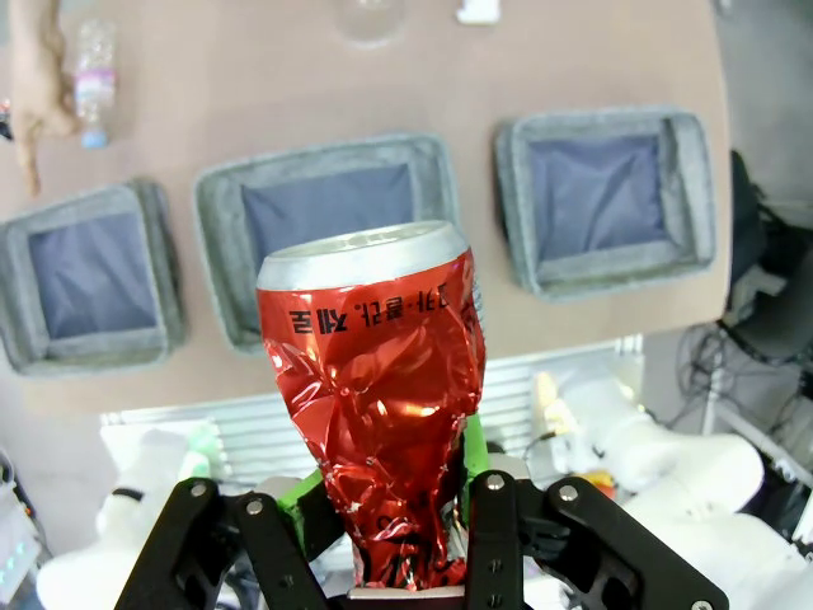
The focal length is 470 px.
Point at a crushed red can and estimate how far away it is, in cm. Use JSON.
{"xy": [371, 320], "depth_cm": 9.2}
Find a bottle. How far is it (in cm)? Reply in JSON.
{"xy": [94, 83], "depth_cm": 42.5}
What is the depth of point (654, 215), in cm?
59.6
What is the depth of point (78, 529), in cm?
168.6
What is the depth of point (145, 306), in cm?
55.9
